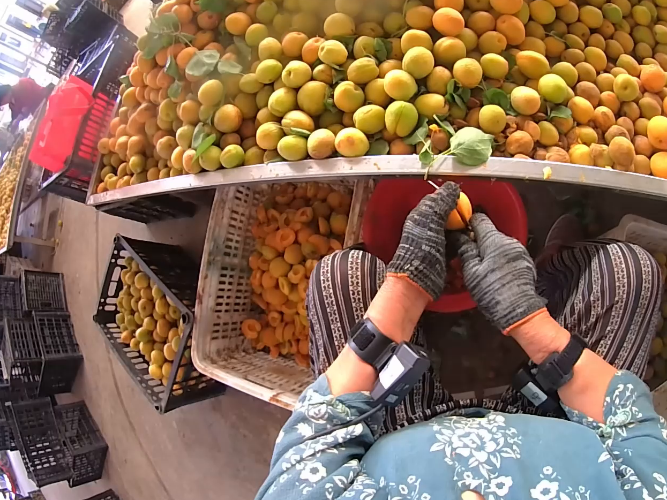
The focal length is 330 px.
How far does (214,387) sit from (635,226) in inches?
46.41

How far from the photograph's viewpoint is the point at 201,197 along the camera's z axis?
42.10 inches

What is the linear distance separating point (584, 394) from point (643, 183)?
0.30 meters

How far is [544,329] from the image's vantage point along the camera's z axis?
277 millimetres

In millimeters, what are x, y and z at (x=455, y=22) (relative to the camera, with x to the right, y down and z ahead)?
(159, -327, 361)

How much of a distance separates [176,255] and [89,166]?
0.49m

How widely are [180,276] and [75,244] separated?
1217 mm

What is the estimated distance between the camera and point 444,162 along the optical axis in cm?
38.8

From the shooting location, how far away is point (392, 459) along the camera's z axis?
0.27 meters

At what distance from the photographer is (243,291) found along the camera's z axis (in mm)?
866

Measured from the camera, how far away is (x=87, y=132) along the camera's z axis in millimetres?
723

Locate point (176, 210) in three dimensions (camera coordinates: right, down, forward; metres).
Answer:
(-0.583, -0.152, 1.116)

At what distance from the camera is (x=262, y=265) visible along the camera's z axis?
32.31 inches

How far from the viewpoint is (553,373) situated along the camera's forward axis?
266mm

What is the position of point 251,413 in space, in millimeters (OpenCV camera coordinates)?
(-274, 510, 933)

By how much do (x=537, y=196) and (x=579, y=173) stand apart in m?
0.49

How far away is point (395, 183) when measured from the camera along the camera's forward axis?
61.2cm

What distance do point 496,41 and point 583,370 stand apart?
45.2 centimetres
